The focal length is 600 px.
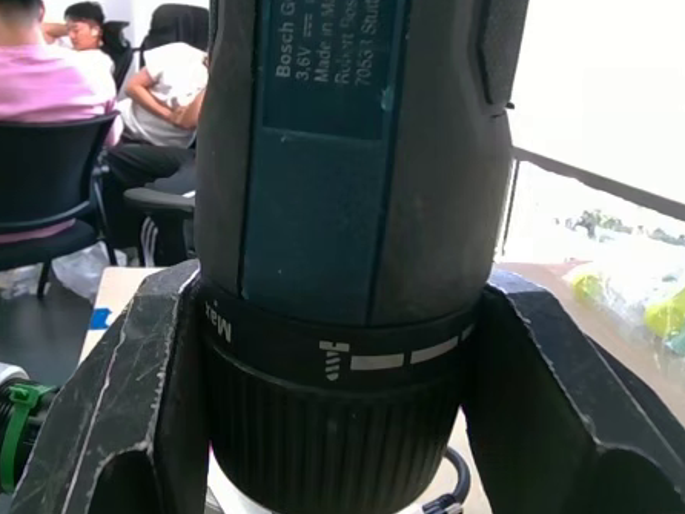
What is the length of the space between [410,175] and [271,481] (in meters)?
0.047

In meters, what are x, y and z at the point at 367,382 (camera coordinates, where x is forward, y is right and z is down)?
(0.072, 0.003, 0.015)

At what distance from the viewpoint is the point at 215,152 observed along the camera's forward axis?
0.218ft

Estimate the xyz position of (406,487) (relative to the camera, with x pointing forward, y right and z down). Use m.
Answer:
(0.087, 0.009, 0.032)

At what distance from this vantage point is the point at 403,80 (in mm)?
60

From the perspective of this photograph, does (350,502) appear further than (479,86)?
Yes

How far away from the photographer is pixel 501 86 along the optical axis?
0.212 ft

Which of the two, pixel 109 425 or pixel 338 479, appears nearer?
pixel 109 425

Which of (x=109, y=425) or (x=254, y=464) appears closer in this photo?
(x=109, y=425)

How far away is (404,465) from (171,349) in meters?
0.037

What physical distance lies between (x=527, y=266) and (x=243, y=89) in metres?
0.799

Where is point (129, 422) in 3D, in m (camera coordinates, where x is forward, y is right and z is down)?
(0.058, -0.021, 0.016)

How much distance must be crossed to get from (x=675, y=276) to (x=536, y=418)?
66.6cm

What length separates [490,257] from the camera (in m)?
0.076

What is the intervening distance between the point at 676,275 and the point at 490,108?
0.678m

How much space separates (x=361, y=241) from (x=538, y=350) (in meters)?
0.023

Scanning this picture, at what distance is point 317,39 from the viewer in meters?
0.059

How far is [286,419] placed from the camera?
76 mm

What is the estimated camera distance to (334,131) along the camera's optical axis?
0.202 feet

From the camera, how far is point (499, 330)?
3.12 inches

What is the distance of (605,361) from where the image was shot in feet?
0.227
